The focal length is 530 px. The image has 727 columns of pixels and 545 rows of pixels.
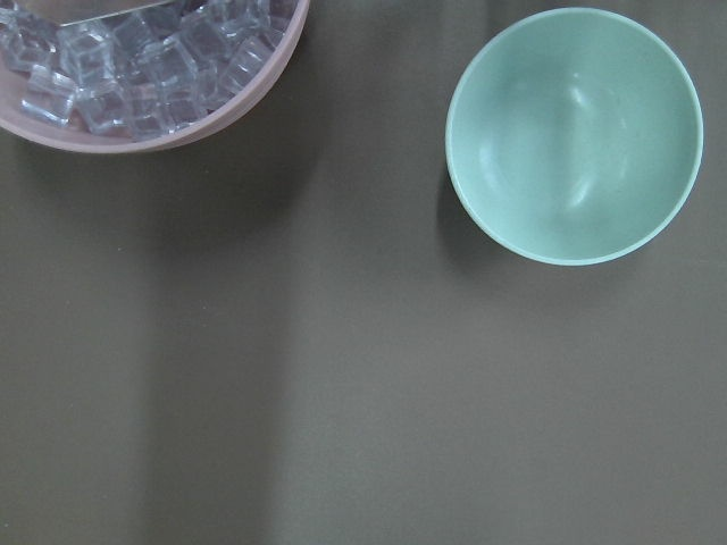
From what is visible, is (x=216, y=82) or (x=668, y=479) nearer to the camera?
(x=216, y=82)

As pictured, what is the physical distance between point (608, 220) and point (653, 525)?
0.668ft

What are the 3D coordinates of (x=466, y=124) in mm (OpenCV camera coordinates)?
(57, -83, 297)

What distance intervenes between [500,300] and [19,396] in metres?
0.322

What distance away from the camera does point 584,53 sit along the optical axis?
0.300 m

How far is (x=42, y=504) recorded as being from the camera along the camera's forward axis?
34.9 centimetres

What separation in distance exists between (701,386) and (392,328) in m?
0.202

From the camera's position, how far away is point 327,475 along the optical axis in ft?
1.131

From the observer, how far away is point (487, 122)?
0.319 metres

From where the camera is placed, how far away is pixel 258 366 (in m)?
0.343

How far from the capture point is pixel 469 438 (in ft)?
1.122

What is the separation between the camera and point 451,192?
336mm

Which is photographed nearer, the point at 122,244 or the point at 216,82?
the point at 216,82

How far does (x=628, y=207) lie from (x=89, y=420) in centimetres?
36.4

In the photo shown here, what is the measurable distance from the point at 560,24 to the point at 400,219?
14.0cm

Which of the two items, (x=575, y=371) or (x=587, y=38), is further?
(x=575, y=371)

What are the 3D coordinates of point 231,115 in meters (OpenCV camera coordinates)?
(-0.064, -0.074, 0.251)

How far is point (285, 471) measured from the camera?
345mm

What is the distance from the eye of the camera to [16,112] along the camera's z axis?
26.4 cm

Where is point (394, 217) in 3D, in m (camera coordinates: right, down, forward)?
(0.019, -0.034, 0.337)

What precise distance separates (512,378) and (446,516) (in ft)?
0.330
